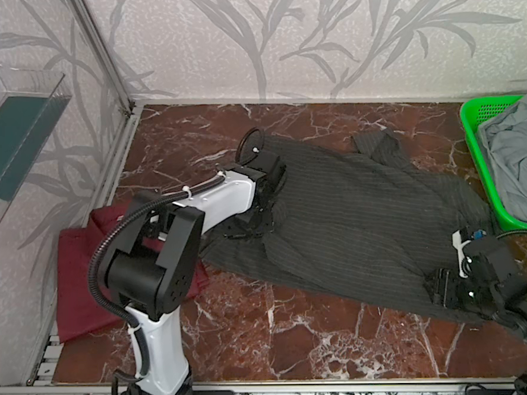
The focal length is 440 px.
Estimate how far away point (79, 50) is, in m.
1.06
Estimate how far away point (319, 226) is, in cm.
98.8
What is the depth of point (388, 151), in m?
1.13
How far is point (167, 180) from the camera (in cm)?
108.4
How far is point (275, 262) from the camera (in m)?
0.90
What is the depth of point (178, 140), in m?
1.17
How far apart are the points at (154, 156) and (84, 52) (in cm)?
30.8
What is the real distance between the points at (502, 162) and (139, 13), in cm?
95.5
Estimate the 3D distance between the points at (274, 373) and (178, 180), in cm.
50.6
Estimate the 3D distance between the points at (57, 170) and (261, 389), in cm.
63.8
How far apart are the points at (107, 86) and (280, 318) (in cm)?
77.9
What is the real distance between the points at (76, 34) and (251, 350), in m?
0.82
